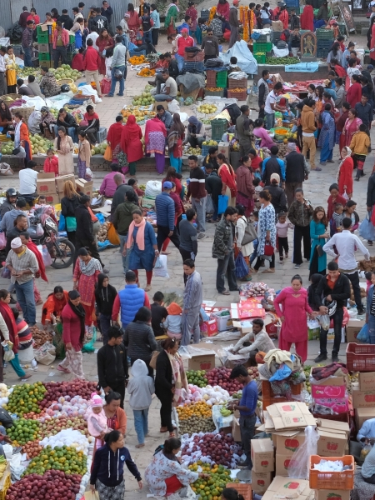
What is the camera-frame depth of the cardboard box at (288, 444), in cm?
990.6
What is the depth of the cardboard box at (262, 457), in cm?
1001.6
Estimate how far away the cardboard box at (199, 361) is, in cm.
1254.7
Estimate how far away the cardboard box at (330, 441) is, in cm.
1002.3
